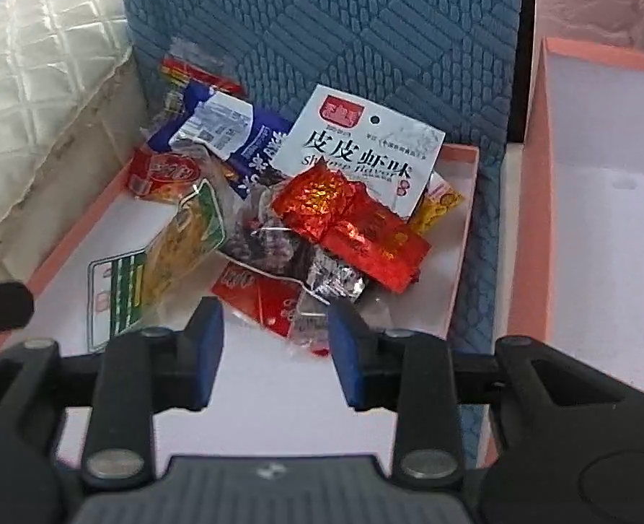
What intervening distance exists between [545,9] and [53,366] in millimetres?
1050

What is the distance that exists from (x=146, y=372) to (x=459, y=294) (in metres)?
0.32

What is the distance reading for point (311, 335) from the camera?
0.35 m

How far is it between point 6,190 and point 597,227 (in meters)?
0.47

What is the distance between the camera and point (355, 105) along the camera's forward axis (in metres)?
0.43

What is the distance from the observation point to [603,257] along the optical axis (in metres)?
0.37

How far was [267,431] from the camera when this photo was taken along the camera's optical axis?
326 mm

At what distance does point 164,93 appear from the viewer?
491mm

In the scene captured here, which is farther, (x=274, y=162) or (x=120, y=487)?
(x=274, y=162)

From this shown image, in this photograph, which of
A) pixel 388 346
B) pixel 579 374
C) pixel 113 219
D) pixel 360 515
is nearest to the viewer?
pixel 360 515

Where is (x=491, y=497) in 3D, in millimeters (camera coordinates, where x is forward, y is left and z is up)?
(54, -19, -27)

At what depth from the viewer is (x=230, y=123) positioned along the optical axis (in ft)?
1.54

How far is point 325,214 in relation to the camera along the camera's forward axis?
34.2 cm

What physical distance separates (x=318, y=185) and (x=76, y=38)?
0.29 m

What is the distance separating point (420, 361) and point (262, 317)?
30.0cm

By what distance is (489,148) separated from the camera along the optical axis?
1.455 feet

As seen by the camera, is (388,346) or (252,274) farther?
(252,274)

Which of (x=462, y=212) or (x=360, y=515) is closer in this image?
(x=360, y=515)

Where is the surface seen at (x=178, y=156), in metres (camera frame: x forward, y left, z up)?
(0.488, 0.138, 0.100)

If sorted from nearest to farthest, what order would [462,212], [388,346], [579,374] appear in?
[579,374]
[388,346]
[462,212]

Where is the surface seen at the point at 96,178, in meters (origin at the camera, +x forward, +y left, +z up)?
(0.452, 0.209, 0.073)

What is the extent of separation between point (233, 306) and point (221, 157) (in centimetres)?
13.5

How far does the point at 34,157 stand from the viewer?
0.38m
